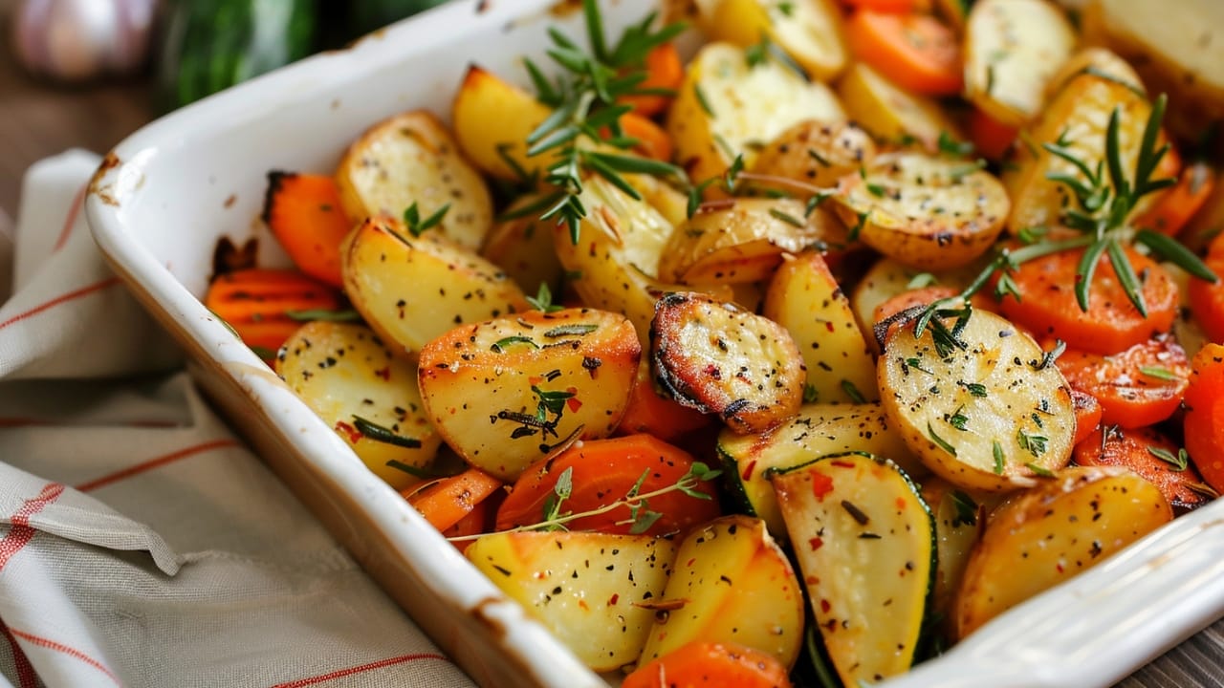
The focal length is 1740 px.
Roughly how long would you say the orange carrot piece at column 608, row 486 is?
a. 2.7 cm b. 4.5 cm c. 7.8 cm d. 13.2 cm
b.
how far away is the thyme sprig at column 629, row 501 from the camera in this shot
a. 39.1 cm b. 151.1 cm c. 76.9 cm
a.
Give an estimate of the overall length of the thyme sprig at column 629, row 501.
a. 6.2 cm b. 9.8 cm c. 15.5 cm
a.
